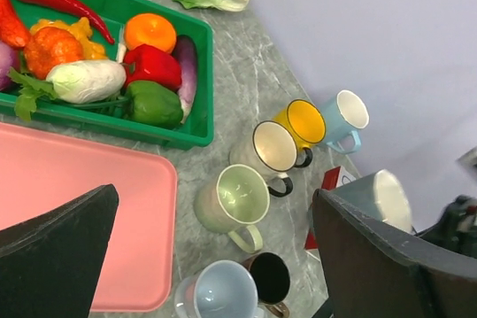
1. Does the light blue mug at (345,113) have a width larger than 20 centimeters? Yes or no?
No.
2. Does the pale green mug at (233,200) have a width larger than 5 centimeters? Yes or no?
Yes.
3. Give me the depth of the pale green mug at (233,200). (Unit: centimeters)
Approximately 57.1 centimeters.
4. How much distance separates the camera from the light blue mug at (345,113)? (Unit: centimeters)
Around 68.0 centimeters.
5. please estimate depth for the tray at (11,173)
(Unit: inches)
Roughly 17.0 inches.
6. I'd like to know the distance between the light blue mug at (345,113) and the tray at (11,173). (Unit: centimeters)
Straight line: 57.2 centimeters.
